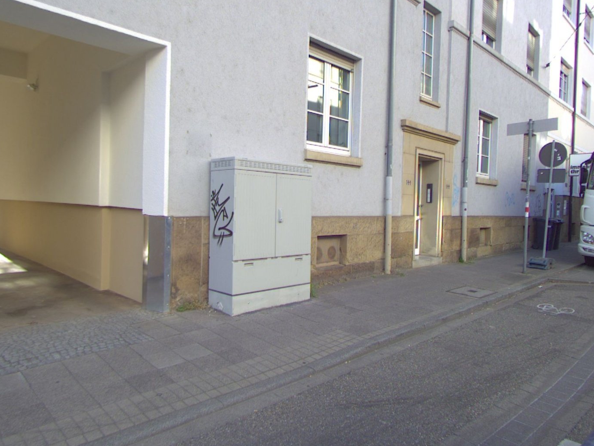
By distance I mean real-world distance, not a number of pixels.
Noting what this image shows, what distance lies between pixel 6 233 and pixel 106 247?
5.84m

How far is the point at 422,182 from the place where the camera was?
34.3 feet

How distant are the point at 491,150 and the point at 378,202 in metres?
6.25

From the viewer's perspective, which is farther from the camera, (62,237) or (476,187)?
(476,187)

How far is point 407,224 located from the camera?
9.04 metres

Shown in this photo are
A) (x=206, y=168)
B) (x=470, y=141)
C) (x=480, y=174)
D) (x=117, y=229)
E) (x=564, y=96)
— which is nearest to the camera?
(x=206, y=168)

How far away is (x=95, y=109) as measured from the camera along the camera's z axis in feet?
20.0

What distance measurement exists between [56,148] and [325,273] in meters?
5.15

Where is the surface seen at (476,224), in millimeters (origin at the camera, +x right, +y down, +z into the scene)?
(4726, 37, 11651)

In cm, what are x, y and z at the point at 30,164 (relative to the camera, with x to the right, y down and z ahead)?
(-544, -115, 843)

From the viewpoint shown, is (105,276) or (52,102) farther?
(52,102)

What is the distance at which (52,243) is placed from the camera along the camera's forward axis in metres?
7.74

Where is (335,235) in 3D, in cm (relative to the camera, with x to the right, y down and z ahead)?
(68, 21, 762)

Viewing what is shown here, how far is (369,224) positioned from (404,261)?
1497mm

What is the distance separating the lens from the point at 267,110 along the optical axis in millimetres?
6096

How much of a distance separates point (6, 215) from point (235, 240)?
8.19 metres

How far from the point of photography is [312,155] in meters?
6.74

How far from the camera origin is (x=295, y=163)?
5.77 metres

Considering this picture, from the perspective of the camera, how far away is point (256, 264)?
5333 millimetres

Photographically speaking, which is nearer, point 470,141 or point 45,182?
point 45,182

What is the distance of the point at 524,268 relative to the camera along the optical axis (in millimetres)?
9882

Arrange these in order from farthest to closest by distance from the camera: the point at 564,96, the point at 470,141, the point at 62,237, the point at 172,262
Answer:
the point at 564,96
the point at 470,141
the point at 62,237
the point at 172,262

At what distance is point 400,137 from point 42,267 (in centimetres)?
730
